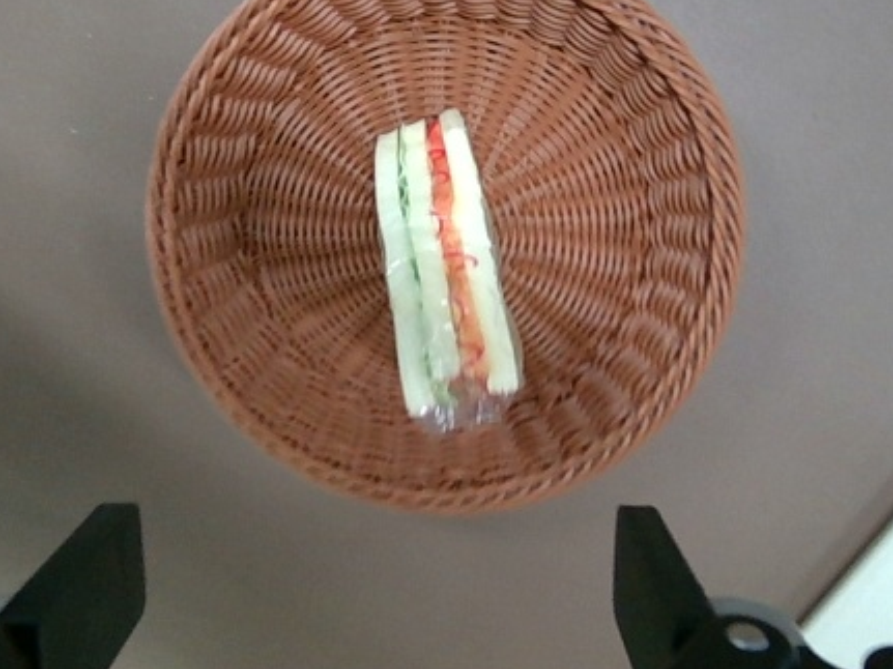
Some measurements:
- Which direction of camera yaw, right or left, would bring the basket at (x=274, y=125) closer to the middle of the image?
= left
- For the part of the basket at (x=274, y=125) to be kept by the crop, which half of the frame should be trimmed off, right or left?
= right
